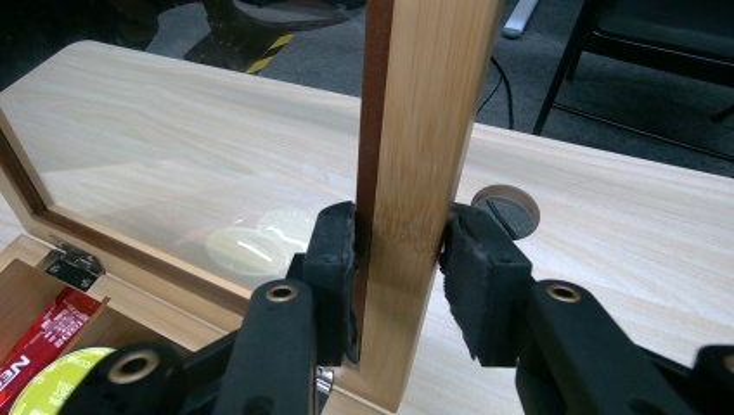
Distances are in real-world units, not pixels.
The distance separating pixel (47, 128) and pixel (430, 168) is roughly 460 mm.
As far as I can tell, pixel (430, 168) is 70 mm from the camera.
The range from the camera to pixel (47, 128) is 378 mm.
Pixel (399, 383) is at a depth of 130 mm.
